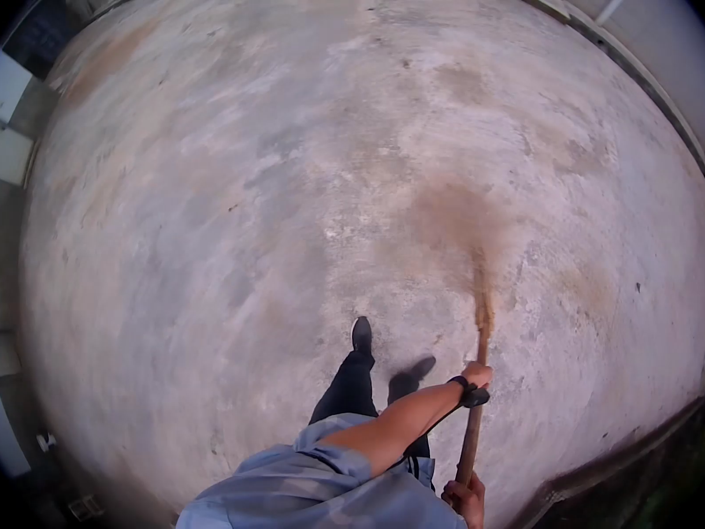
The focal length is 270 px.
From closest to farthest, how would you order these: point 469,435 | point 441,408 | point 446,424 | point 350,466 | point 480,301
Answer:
point 350,466
point 441,408
point 469,435
point 480,301
point 446,424

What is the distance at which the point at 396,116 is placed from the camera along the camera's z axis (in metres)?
1.45

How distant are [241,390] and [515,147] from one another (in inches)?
87.75

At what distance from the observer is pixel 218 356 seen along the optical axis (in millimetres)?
1363

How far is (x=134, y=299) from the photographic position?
4.637 ft

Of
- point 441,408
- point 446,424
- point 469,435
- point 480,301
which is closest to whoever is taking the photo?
point 441,408

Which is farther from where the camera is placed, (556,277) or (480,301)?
(556,277)

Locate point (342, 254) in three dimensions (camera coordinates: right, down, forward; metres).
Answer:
(-0.050, -0.050, 1.398)

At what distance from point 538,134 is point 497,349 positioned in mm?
1463

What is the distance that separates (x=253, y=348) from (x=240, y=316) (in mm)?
188

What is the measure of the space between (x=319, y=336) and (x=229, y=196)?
0.94 meters

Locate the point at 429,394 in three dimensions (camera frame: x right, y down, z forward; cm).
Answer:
(12.1, 20.8, 38.6)

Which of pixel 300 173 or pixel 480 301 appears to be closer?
pixel 480 301

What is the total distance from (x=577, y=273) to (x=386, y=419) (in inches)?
72.14

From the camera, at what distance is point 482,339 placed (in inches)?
26.80

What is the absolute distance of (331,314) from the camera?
1386mm

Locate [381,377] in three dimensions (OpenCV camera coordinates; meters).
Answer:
(0.152, 0.609, 1.365)

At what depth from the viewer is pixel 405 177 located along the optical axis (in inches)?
55.57

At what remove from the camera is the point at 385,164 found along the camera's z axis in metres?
1.42

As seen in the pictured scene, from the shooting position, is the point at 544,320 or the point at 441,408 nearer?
the point at 441,408

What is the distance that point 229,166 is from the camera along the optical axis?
4.759ft

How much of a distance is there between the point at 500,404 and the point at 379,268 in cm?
115.8

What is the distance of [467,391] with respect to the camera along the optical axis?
0.45 metres
